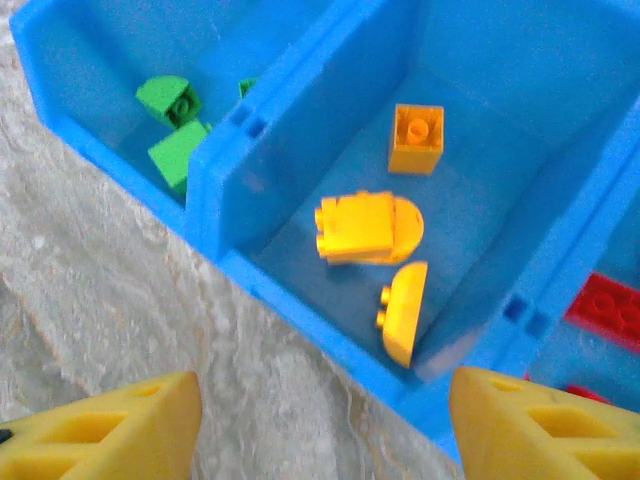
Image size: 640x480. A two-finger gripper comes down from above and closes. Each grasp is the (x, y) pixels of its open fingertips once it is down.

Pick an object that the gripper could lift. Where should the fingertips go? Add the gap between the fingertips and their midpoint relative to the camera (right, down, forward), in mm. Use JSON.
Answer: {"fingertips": [[353, 193], [356, 279]], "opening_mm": 56, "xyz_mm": [21, -3, 250]}

